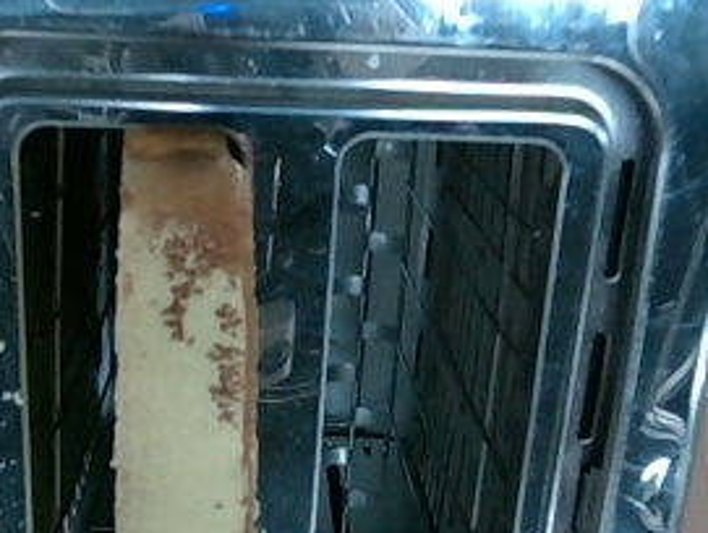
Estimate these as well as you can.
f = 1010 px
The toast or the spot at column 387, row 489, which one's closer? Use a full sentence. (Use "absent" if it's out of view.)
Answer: Weighing the spot at column 387, row 489 against the toast for camera distance, the nearer is the toast.
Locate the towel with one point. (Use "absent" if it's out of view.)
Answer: absent
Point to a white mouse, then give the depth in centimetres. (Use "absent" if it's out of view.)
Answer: absent
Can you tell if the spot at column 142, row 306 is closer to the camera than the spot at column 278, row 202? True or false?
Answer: True.
